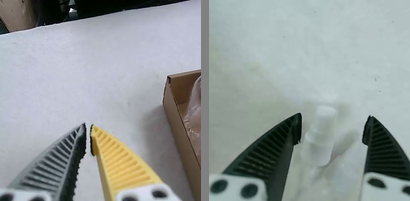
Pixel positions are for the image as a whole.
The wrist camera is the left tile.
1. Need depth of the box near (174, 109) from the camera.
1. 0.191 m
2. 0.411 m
1
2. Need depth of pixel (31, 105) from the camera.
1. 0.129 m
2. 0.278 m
2
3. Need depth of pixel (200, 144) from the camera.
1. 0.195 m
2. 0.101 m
1
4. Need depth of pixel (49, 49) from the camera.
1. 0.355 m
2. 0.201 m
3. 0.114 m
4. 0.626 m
1
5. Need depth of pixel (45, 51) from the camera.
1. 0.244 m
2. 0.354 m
2
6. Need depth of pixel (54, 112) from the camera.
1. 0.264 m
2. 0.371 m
1
